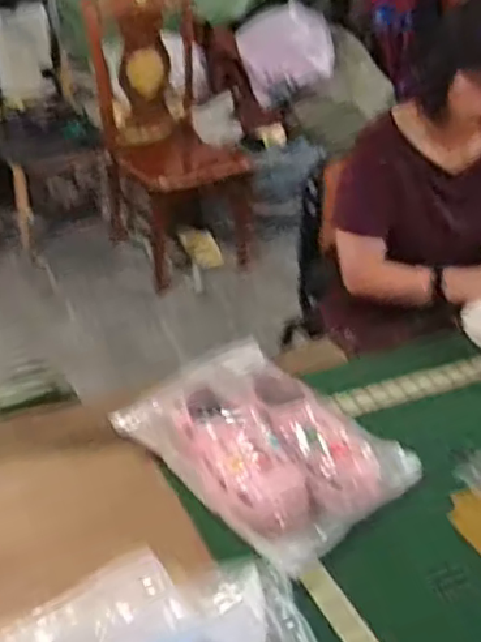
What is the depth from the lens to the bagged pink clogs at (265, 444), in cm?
115.7
